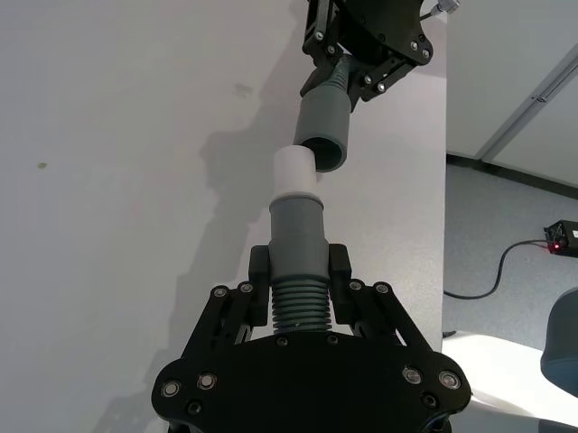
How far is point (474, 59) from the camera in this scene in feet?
3.540

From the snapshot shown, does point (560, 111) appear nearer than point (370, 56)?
No

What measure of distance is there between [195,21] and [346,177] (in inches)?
11.09

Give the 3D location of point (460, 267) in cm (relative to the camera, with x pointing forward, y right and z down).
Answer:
(129.5, 62.9, 18.2)

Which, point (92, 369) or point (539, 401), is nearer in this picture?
point (92, 369)

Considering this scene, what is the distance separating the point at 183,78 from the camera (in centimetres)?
38.3

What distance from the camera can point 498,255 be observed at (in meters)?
1.342

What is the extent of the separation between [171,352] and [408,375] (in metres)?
0.182

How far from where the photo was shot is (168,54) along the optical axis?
15.70 inches

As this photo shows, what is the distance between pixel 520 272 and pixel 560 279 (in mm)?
162

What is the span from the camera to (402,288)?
0.283 meters

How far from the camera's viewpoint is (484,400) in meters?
0.632

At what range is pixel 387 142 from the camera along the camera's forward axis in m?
0.354

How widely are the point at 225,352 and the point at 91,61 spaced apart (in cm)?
37.9

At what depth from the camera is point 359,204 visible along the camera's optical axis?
316mm

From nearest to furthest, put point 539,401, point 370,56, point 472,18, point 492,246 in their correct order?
point 370,56 → point 539,401 → point 472,18 → point 492,246

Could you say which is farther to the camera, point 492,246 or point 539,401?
point 492,246

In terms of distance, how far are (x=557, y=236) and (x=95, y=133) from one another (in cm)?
162.6

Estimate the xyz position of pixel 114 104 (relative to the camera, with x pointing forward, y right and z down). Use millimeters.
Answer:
(349, -172, -113)

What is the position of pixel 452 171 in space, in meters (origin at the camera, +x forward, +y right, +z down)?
(1.528, 0.707, -0.199)

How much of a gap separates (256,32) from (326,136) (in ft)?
1.029

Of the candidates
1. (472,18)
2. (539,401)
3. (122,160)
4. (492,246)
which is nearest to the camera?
(122,160)

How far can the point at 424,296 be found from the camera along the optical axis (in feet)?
0.924
